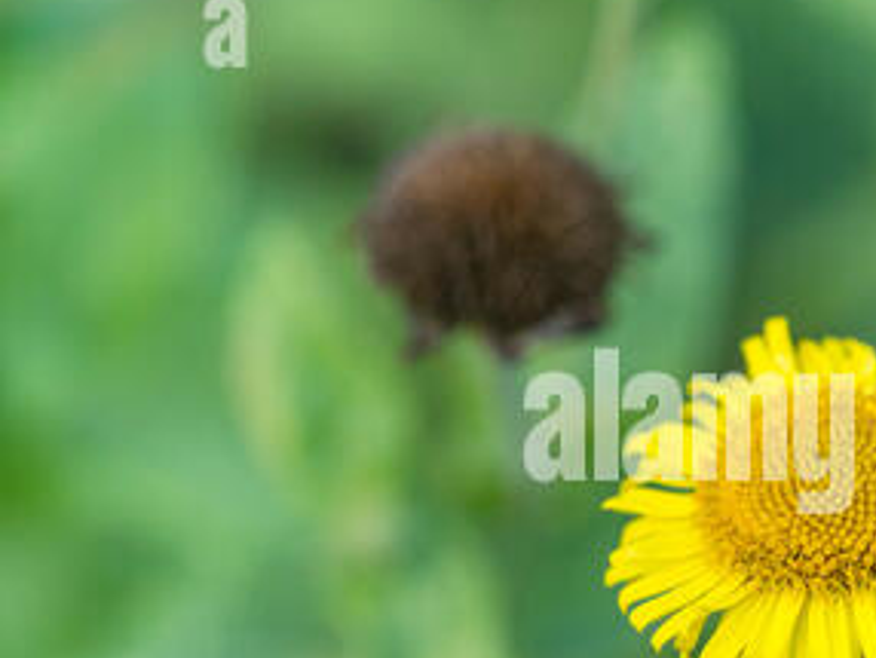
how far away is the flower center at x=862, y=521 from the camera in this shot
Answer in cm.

Estimated at 13.4 cm.

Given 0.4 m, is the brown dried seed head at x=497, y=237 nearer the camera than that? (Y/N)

Y.

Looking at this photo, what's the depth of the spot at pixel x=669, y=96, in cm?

Depth: 18.8 cm.

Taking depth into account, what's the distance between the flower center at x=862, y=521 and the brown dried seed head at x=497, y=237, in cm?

My estimate is 3.4 cm.

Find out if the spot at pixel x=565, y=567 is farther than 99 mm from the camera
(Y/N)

Y.

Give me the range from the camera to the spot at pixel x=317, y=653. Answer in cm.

Roughly 18.9 cm.

